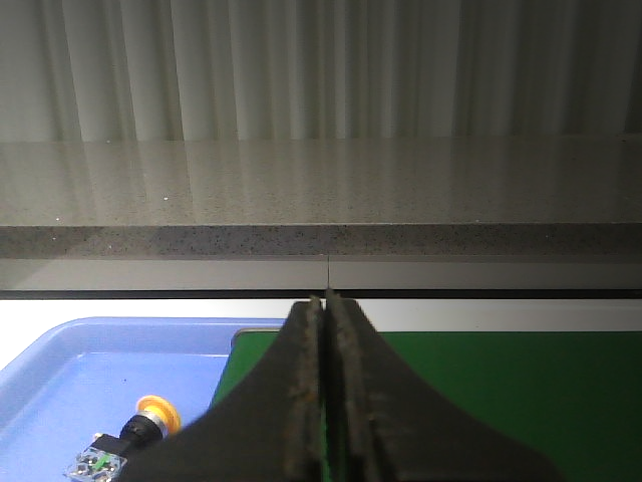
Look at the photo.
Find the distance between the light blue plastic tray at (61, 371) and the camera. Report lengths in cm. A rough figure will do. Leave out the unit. 47
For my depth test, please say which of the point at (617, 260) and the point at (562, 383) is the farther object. point at (617, 260)
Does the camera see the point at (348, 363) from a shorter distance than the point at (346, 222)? Yes.
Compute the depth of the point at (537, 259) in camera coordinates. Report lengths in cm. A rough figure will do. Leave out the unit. 58
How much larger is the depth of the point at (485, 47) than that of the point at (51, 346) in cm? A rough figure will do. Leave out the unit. 56
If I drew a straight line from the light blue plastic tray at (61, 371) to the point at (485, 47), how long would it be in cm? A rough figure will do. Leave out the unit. 96
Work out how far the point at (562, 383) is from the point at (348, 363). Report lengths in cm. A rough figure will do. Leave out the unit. 30
